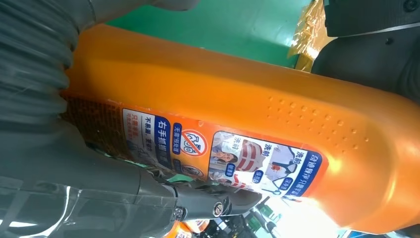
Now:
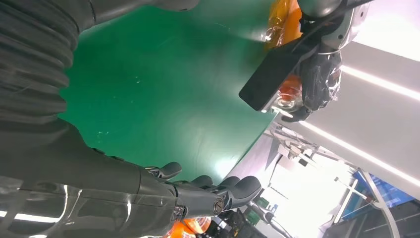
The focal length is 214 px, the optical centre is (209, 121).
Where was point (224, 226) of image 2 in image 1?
[223, 227]
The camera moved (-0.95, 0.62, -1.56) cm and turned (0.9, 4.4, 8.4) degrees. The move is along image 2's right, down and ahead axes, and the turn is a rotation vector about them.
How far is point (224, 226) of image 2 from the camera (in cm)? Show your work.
Match in image 1: (223, 227)
Lens distortion: small
Corrected for the turn = (223, 227) rotated by (-0.9, -4.4, -8.4) degrees = (222, 229)
Shift in y = 229 - 226 = 3 px, too small to triangulate
Estimated depth: about 113.7 cm
